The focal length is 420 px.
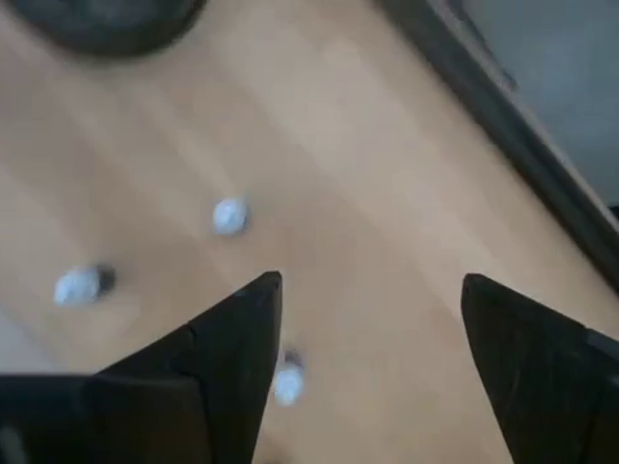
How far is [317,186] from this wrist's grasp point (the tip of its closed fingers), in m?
0.17

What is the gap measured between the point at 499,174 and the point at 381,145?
86mm

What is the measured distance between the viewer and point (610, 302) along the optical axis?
0.28 meters

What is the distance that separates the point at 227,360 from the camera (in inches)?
2.79

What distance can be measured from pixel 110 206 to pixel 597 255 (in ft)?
1.06

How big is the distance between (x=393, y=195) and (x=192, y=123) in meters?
0.14

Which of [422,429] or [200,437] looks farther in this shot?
[422,429]

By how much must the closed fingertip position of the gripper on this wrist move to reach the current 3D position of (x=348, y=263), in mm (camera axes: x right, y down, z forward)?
(8, 2, 164)

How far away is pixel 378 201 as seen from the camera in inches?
10.78

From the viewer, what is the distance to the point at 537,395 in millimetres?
69

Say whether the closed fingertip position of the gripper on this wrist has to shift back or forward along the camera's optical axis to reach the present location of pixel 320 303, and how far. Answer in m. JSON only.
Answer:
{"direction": "forward", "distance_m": 0.163}

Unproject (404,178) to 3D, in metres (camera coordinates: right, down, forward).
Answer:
(0.064, -0.036, 0.275)

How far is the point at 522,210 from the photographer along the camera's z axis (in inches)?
11.01

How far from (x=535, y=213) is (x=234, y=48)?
0.757 ft

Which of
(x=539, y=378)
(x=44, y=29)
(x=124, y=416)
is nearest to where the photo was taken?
(x=124, y=416)

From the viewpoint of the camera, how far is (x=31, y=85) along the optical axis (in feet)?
0.86

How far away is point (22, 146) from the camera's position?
0.26m

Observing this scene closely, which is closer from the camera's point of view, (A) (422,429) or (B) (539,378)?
(B) (539,378)

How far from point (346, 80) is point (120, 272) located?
7.39 inches

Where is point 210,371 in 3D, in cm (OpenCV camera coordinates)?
(-1.5, 2.1, 6.5)

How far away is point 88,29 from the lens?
23.9 centimetres

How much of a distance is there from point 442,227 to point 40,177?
0.25 m

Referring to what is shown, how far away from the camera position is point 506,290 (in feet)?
0.29

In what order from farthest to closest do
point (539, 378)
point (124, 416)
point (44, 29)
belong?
point (44, 29) → point (539, 378) → point (124, 416)

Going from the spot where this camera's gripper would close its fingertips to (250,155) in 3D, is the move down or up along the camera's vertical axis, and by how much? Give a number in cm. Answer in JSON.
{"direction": "up", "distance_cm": 6.8}

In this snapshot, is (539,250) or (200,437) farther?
(539,250)

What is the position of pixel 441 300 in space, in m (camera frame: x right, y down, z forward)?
(0.090, 0.047, 0.276)
